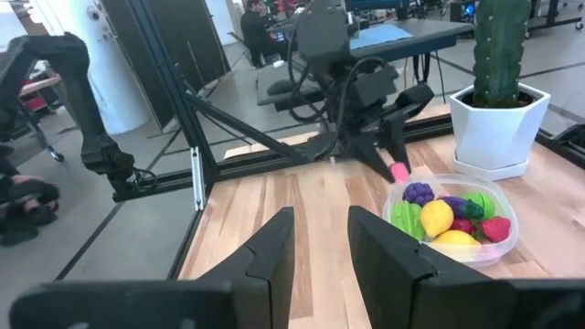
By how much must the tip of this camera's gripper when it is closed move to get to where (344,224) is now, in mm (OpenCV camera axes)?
(79, 86, 420)

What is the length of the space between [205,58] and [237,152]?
4520 mm

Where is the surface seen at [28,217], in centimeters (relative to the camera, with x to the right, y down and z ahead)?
(-227.5, 44.9, 251.2)

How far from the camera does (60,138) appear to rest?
15.522 ft

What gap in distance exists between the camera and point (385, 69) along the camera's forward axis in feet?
1.137

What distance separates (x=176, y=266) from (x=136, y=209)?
2.112 meters

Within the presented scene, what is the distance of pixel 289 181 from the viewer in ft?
2.261

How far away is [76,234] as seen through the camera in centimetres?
227.9

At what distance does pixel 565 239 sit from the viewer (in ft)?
1.325

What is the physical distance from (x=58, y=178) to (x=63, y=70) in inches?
138.28

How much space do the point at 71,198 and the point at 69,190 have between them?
25.0cm

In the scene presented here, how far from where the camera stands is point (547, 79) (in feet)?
9.041

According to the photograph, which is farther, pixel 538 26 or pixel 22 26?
pixel 538 26

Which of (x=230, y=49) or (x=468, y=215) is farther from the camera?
(x=230, y=49)

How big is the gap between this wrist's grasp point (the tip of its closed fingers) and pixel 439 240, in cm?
35.6

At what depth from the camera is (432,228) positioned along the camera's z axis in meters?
0.406

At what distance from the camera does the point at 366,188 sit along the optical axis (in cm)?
60.3

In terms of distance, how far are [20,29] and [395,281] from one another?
5.041m

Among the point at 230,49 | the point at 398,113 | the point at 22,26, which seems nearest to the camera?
the point at 398,113

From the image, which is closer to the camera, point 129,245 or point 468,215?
point 468,215

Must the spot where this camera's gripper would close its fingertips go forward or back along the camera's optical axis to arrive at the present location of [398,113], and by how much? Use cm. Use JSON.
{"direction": "forward", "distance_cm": 28.4}

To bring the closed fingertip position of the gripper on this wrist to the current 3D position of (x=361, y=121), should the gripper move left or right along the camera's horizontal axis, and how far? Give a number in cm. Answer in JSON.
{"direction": "right", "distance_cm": 7.8}

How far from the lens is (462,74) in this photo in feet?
10.340

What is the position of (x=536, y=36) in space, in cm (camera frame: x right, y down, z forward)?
(321.6, -172.0, 388.5)

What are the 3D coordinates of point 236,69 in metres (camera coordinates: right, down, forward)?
(-1.011, -1.684, 5.195)

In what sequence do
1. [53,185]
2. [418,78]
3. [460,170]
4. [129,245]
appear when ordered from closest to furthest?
1. [460,170]
2. [418,78]
3. [129,245]
4. [53,185]

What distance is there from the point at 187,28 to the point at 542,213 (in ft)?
16.431
